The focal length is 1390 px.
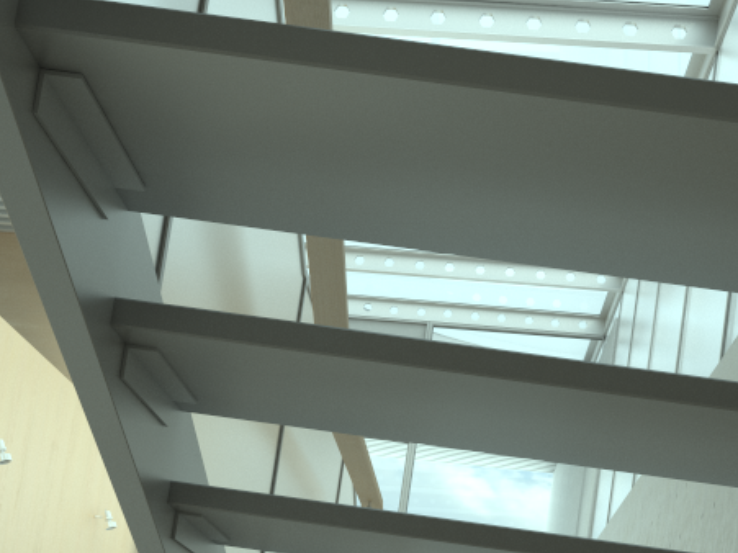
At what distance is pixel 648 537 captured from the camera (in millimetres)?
8188

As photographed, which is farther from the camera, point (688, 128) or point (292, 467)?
point (292, 467)

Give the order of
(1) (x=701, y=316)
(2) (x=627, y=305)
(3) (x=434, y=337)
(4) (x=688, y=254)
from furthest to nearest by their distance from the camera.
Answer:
(3) (x=434, y=337)
(2) (x=627, y=305)
(1) (x=701, y=316)
(4) (x=688, y=254)

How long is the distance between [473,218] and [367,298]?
14108 mm

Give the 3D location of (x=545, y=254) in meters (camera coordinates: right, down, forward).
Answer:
(0.23, -0.03, 1.84)

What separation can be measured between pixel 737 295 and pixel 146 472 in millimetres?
4906

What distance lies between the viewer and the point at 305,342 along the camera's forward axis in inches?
74.0

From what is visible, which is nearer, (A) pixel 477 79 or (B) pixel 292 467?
(A) pixel 477 79

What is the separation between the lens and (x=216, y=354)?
1.96 m

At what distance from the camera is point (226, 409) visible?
7.51 ft

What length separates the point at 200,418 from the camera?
2.61 metres

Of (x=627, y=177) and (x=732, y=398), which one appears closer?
(x=627, y=177)

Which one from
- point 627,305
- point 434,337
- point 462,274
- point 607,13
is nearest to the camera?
point 607,13

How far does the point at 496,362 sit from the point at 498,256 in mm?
139

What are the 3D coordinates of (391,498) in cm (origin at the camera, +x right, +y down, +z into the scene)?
(24, 240, 1516)

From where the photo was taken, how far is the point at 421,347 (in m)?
1.87

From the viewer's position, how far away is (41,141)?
5.23 ft

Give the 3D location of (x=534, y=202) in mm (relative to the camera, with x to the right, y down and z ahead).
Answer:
(195, -83, 1690)

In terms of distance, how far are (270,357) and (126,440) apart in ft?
0.89

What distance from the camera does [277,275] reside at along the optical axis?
329 cm

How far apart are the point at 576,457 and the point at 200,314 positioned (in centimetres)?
69

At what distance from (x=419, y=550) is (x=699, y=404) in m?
0.75

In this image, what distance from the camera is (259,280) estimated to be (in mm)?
3067
